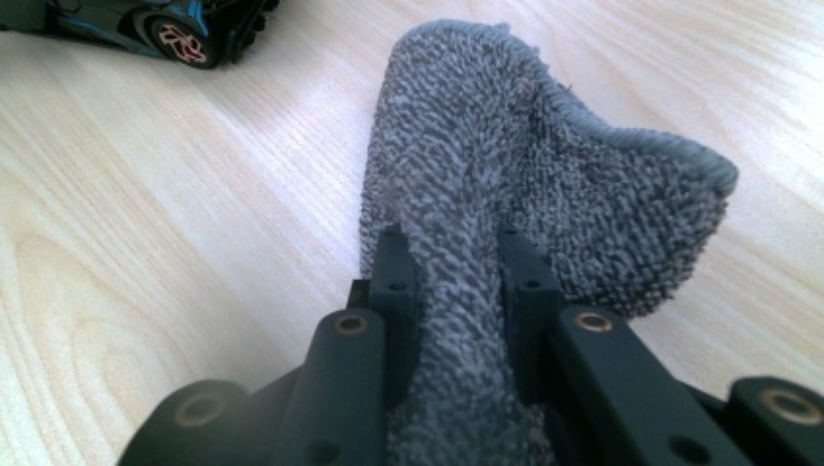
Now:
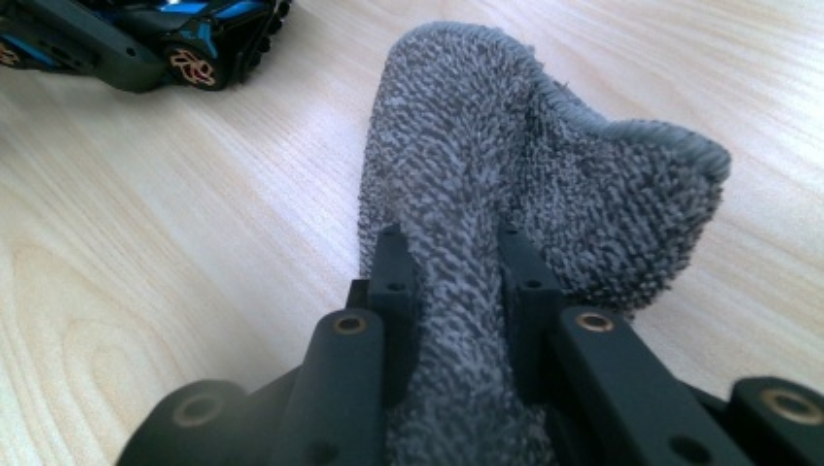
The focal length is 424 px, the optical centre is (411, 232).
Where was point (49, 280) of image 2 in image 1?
[56, 275]
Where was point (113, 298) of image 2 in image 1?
[124, 297]
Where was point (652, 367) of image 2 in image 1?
on the gripper
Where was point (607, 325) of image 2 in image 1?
on the gripper
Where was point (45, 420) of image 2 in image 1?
[56, 422]
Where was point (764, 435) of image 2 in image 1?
on the gripper
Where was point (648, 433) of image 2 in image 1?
on the gripper
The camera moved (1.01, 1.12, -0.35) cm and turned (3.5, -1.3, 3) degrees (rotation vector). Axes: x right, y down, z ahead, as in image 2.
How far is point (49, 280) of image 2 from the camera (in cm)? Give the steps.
In image 1: (56, 275)
Lens distortion: small
Without the rotation = (56, 275) rotated by (-3.5, 1.3, -3) degrees = (72, 318)
Parallax in y = 318 - 280 = 38 px
Pixels from centre = 318 - 232 = 86 px
Depth = (focal length × move down - pixels from centre × move ahead) / parallax = (424 × 1.12 - 86 × (-0.35)) / 38 = (474.88 - (-30.1)) / 38 = 504.98 / 38 = 13.3 cm
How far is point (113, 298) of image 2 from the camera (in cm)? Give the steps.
In image 1: (124, 297)
Lens distortion: small
Without the rotation = (124, 297) rotated by (-3.5, 1.3, -3) degrees = (139, 337)
Parallax in y = 337 - 298 = 39 px
Pixels from centre = 337 - 232 = 105 px
Depth = (focal length × move down - pixels from centre × move ahead) / parallax = (424 × 1.12 - 105 × (-0.35)) / 39 = (474.88 - (-36.75)) / 39 = 511.63 / 39 = 13.1 cm
